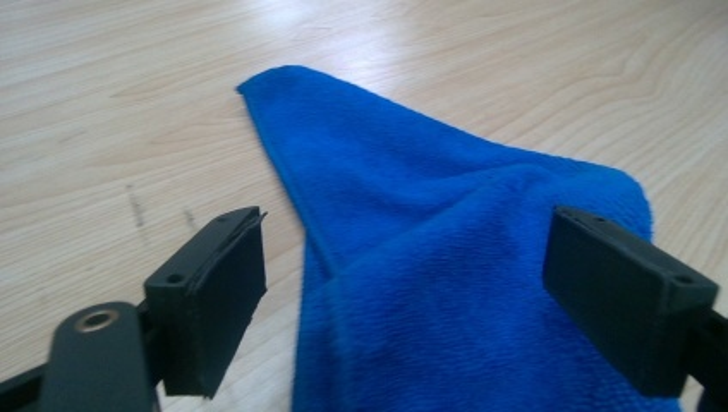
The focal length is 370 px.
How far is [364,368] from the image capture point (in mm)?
115

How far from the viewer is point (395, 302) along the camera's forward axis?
0.13 meters

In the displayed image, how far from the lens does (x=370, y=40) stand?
27.5 centimetres

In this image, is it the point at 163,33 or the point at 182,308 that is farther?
the point at 163,33

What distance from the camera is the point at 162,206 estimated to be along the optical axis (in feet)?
0.60

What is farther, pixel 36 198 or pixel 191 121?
pixel 191 121

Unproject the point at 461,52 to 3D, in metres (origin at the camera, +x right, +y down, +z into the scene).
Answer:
(0.069, -0.111, 0.268)

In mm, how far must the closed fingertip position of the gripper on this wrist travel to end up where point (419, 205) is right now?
64

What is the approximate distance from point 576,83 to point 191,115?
0.25m

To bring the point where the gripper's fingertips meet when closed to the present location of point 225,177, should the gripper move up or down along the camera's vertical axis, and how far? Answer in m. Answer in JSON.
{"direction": "up", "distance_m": 0.022}

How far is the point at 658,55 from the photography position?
27.1 centimetres

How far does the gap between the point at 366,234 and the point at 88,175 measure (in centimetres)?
15.0

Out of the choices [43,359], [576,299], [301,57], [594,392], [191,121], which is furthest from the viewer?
[301,57]

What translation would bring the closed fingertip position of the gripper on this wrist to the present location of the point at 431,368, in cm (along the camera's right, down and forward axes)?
(1.2, 4.5, 0.6)

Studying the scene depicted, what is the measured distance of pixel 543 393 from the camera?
4.54 inches

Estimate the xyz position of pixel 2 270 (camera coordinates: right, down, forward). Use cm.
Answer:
(-15.7, 2.8, 16.1)

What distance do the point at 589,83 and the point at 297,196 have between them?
0.21 metres

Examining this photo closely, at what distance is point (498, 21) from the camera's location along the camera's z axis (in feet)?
0.97

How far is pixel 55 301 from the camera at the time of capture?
0.15m

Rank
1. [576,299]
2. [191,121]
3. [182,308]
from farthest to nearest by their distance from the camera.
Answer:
1. [191,121]
2. [576,299]
3. [182,308]

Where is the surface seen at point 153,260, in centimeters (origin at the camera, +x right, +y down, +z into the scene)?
(-9.4, 2.4, 16.5)

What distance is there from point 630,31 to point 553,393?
0.992 ft

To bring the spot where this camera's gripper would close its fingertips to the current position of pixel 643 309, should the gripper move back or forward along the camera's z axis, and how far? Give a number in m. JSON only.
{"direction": "back", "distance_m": 0.046}

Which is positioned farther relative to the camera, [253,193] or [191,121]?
[191,121]

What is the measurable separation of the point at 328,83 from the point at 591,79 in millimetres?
178

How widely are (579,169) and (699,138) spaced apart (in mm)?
90

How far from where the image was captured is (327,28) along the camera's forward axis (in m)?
0.28
